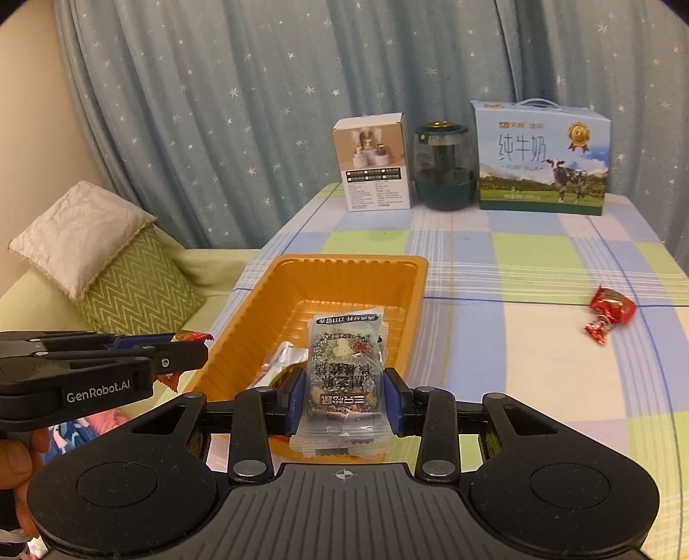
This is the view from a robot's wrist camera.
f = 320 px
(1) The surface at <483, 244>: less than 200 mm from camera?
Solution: no
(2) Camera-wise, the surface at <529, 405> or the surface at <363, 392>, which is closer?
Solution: The surface at <363, 392>, it seems.
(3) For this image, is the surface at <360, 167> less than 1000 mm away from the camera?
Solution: yes
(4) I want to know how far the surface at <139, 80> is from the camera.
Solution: It's roughly 819 mm from the lens.
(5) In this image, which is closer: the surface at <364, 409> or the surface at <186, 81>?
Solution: It's the surface at <364, 409>.
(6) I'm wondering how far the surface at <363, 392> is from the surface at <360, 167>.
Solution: About 551 mm, straight-line.
